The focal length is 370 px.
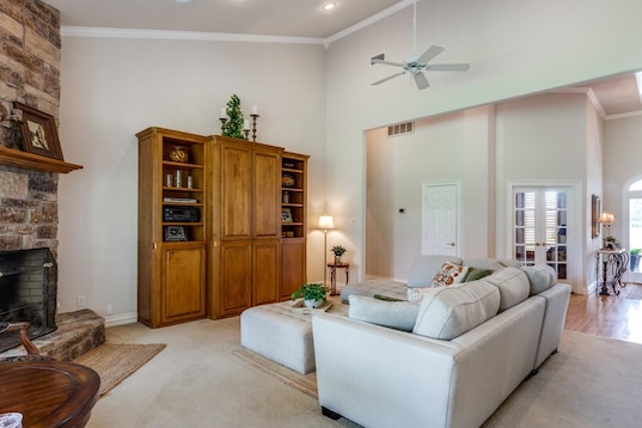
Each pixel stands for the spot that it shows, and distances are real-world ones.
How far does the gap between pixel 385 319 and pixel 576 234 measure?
5849 mm

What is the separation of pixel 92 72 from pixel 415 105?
406 centimetres

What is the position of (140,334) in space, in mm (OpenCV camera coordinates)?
(-2013, 1345, 4156)

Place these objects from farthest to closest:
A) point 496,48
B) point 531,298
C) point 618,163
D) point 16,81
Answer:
point 618,163 > point 496,48 > point 16,81 > point 531,298

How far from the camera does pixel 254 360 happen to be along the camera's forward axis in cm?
337

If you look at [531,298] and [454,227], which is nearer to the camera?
[531,298]

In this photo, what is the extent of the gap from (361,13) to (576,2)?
109 inches

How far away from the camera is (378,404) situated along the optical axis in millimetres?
2071

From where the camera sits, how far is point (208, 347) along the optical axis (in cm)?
372

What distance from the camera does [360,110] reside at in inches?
234

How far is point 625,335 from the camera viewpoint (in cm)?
415

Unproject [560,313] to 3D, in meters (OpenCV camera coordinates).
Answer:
(2.21, 0.92, 3.37)

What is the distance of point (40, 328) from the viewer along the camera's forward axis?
11.2ft

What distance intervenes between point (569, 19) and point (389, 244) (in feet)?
15.7

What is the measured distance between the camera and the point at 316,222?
641 centimetres

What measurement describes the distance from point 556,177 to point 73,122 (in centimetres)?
729

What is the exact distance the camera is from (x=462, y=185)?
6646 millimetres

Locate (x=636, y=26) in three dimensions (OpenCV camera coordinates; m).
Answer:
(2.92, -1.73, 3.41)

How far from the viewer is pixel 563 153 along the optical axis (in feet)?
21.0

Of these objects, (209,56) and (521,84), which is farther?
(209,56)

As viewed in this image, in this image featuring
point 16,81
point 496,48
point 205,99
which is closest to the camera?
point 16,81

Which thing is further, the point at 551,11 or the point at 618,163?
the point at 618,163

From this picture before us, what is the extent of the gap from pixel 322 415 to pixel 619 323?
4376mm
